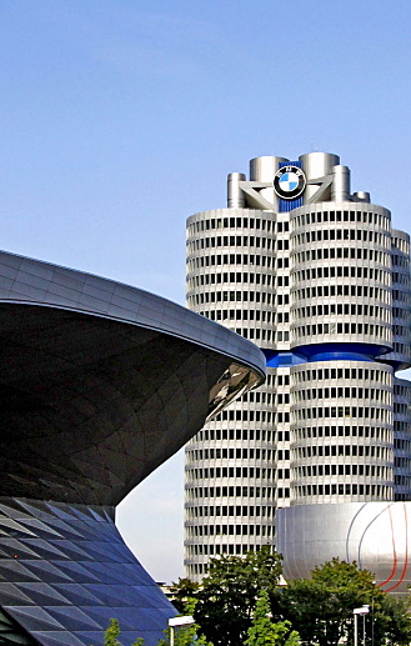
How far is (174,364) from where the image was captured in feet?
218

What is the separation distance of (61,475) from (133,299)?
14807mm

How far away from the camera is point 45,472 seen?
70094mm

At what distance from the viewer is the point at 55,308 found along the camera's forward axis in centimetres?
5623

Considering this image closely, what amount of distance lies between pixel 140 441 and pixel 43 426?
813cm

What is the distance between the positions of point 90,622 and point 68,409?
34.5 ft

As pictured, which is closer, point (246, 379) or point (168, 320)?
point (168, 320)

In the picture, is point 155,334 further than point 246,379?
No

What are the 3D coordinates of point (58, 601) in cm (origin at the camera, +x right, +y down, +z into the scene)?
(-716, 1354, 6660)

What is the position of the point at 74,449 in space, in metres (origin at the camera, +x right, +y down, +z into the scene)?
(-6.63, 6.39, 69.43)

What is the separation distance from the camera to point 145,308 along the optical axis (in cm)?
6058

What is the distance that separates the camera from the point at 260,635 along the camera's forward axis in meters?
59.3

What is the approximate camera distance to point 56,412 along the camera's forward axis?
65790mm

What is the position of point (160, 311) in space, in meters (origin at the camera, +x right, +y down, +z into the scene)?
(-2.01, -0.50, 61.49)

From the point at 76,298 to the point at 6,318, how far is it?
309 centimetres

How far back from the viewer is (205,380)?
7057 centimetres

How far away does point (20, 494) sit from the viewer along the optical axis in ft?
231

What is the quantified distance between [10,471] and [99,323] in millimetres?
13335

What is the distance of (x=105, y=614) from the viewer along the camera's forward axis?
6782cm

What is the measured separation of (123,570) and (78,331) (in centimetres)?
1869
